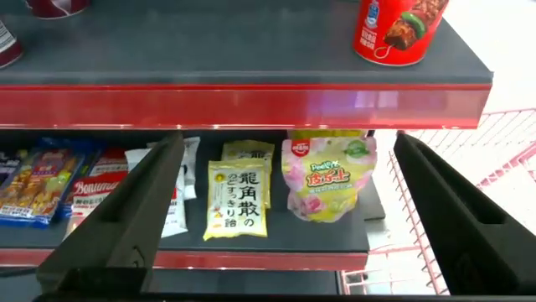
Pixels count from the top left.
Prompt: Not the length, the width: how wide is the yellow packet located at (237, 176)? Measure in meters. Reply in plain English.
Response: The width across the yellow packet located at (237, 176) works out to 0.121 meters.

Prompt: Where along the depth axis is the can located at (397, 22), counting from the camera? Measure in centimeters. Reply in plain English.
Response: From the viewpoint of this photo, the can located at (397, 22) is 21.5 centimeters away.

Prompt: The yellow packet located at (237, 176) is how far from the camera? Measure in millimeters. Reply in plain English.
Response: From the viewpoint of this photo, the yellow packet located at (237, 176) is 637 millimeters away.

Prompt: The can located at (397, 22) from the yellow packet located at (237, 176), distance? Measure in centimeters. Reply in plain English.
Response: From the can located at (397, 22) to the yellow packet located at (237, 176) it is 48.1 centimeters.

